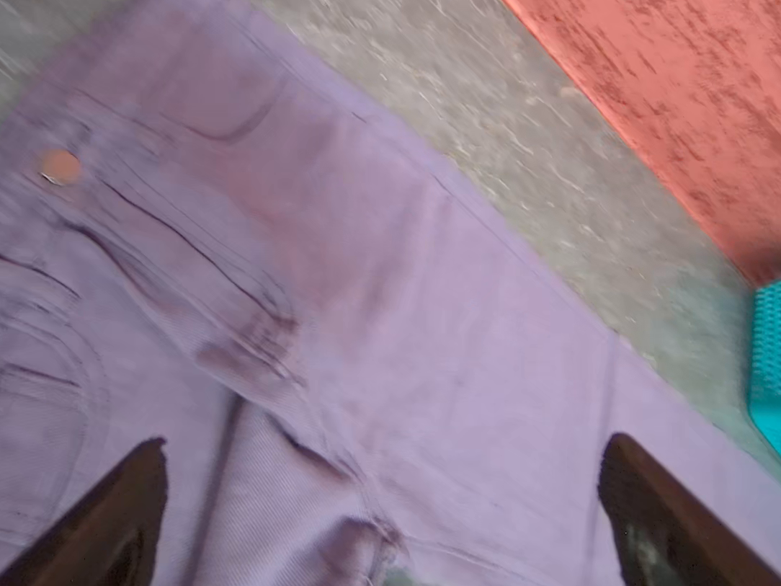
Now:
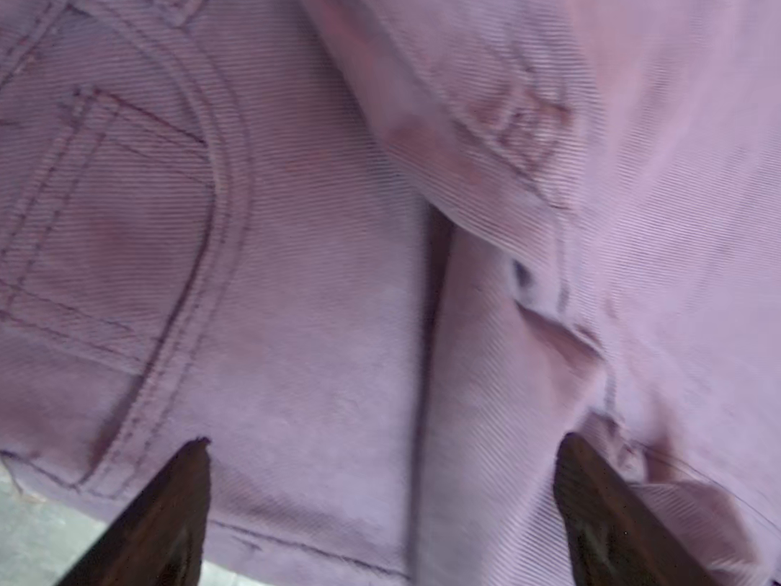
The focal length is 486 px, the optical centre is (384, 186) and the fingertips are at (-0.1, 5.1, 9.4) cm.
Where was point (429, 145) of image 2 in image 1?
[218, 357]
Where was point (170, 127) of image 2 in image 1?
[56, 380]
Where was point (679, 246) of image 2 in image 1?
[423, 387]
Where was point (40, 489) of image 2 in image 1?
out of view
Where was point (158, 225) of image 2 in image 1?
[48, 442]
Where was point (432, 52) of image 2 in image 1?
[216, 306]
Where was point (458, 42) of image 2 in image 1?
[231, 297]
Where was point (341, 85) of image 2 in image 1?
[162, 334]
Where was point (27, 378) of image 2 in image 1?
out of view
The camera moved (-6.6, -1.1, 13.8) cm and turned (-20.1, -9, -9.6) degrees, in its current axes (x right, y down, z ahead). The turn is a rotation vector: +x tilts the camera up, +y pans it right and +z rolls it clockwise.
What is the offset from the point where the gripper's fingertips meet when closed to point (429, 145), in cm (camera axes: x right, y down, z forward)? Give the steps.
In image 1: (218, 357)
Lens distortion: small
Corrected for the turn = (218, 357) rotated by (20.1, 9, 9.6) degrees = (296, 156)
Parallax in x = 296 - 429 = -133 px
Pixels from centre = 296 - 384 = -88 px
Depth = (focal length · move right - pixels from centre · move ahead) / parallax = (486 · (-6.6) - (-88) · 13.8) / (-133) = (-3207.6 - (-1214.4)) / (-133) = -1993.2 / (-133) = 15.0 cm
Right of the camera = (x - centre x) · depth / focal length = (429 - 384) · 15.0 / 486 = 1.4 cm
Down from the camera = (y - centre y) · depth / focal length = (145 - 186) · 15.0 / 486 = -1.3 cm
Offset = (right, down, depth) - fingertips = (1.4, -1.3, 15.0) - (-0.1, 5.1, 9.4) = (1.5, -6.4, 5.6) cm
Between the fingers? no
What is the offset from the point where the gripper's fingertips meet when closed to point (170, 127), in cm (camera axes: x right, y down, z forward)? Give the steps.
In image 1: (56, 380)
Lens distortion: small, but non-square pixels can throw off triangulation
Depth by eye ≈ 13.3 cm
Right of the camera = (x - centre x) · depth / focal length = (170 - 384) · 13.3 / 486 = -5.9 cm
Down from the camera = (y - centre y) · depth / focal length = (127 - 186) · 13.3 / 486 = -1.6 cm
Offset = (right, down, depth) - fingertips = (-5.9, -1.6, 13.3) - (-0.1, 5.1, 9.4) = (-5.8, -6.7, 3.9) cm
Between the fingers? no
